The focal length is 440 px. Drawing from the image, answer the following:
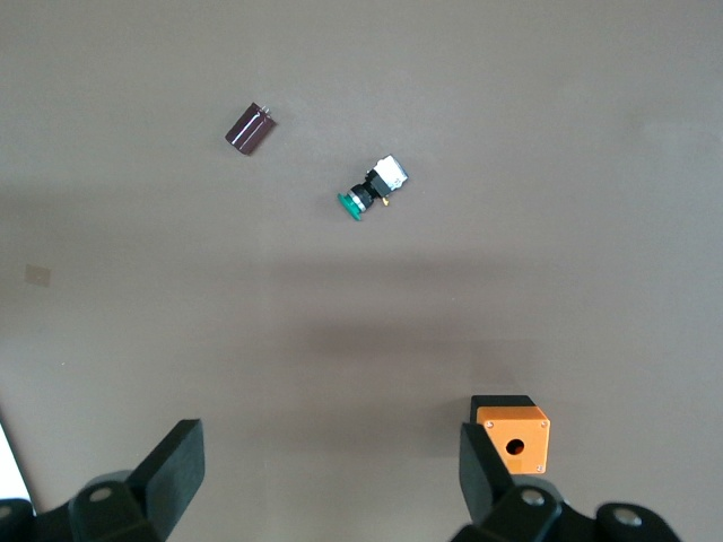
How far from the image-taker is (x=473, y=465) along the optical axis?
13.0 centimetres

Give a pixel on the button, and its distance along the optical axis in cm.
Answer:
(372, 188), 49.2 cm

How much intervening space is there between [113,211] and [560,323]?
0.56m

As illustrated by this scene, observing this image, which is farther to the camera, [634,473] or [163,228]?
[634,473]

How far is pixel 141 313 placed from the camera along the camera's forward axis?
0.54 meters

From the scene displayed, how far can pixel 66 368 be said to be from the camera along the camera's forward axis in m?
0.55

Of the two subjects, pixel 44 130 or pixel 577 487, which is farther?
pixel 577 487

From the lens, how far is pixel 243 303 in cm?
53.8

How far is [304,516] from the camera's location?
0.60 m

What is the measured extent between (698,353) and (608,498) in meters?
0.23

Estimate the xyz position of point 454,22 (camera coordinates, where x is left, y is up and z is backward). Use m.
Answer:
(-0.099, 0.276, -0.477)

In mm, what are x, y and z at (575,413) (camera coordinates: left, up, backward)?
(-277, -185, -570)

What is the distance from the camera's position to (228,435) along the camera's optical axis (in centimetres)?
57.2

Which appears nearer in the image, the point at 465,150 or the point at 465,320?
the point at 465,150

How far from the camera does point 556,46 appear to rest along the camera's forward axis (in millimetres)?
483

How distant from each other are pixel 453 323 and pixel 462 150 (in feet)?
0.68

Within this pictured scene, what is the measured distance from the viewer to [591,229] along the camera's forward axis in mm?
523

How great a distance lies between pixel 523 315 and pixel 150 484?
49.9 cm
